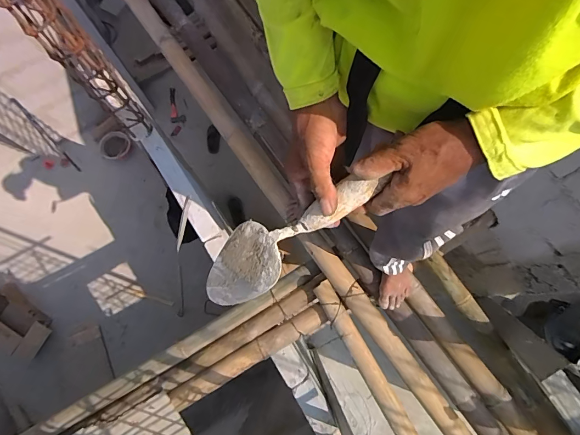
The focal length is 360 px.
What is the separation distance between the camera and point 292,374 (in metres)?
1.22

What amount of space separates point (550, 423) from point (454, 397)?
27.8cm

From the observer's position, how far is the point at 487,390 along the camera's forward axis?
1067mm

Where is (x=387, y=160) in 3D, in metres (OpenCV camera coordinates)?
(0.091, -0.052, 0.340)

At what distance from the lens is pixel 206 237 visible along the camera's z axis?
136.1 centimetres

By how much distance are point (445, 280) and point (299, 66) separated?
39.87 inches

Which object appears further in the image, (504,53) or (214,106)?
(214,106)

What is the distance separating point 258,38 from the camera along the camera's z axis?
1.42m

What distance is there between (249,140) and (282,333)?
0.68 metres

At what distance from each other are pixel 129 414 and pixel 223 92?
115.3 cm

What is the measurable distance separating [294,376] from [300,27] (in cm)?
113.7

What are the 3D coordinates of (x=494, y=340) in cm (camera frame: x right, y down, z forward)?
(63.1, 38.3, 110.4)

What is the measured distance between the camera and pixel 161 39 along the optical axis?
55.21 inches

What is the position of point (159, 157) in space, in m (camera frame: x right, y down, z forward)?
(-0.501, -0.229, 1.411)

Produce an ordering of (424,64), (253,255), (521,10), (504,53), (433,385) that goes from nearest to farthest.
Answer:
(521,10), (504,53), (424,64), (253,255), (433,385)

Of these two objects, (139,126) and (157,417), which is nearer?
(157,417)

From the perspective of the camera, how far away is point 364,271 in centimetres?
116.2

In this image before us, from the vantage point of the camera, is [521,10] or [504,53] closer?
[521,10]

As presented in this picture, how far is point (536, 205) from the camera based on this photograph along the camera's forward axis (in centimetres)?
104.2

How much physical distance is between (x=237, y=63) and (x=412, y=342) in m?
1.17

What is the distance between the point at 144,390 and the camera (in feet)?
3.85

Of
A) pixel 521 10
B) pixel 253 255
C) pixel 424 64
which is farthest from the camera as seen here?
pixel 253 255

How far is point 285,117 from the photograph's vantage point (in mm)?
1306
